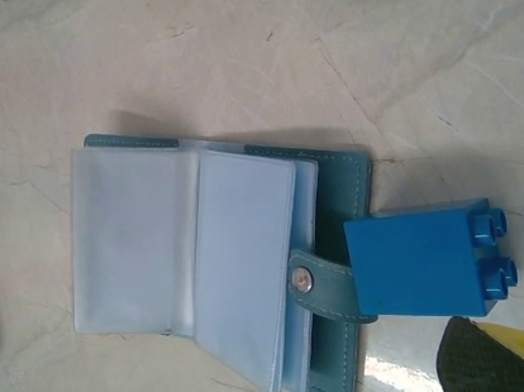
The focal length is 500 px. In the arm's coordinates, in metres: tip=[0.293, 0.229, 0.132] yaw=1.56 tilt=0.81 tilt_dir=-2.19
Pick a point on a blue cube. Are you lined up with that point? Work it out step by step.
Blue cube: at (418, 264)
Spot straight below the gripper: (380, 265)
Error right in the image ≈ 0.011 m
Error up in the image ≈ 0.002 m
Image right, in the arm's axes = (cos(yaw), sin(yaw)) = (cos(1.56), sin(1.56)) = (0.011, 1.000)
Image up, in the arm's axes = (-sin(yaw), cos(yaw)) = (-1.000, 0.011)
Move = error right × image right + error up × image up = 0.011 × (0.011, 1.000) + 0.002 × (-1.000, 0.011) = (-0.002, 0.011) m
Goal = tip + move = (0.293, 0.229) + (-0.002, 0.011) = (0.291, 0.240) m
Distance to move = √((-0.002)² + 0.011²) = 0.011 m
Lined up (within 0.02 m)? 0.011 < 0.02, so yes
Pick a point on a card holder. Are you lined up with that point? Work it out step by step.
Card holder: at (196, 252)
Spot straight below the gripper: (380, 265)
Error right in the image ≈ -0.095 m
Error up in the image ≈ -0.011 m, ignoring height (the point only appears above the landing spot because of the viewpoint)
Image right, in the arm's axes = (cos(yaw), sin(yaw)) = (cos(1.56), sin(1.56)) = (0.011, 1.000)
Image up, in the arm's axes = (-sin(yaw), cos(yaw)) = (-1.000, 0.011)
Move = error right × image right + error up × image up = -0.095 × (0.011, 1.000) + (-0.011) × (-1.000, 0.011) = (0.010, -0.095) m
Goal = tip + move = (0.293, 0.229) + (0.010, -0.095) = (0.303, 0.134) m
Distance to move = √(0.010² + (-0.095)²) = 0.096 m
Lined up (within 0.02 m)? 0.096 ≥ 0.02, so no
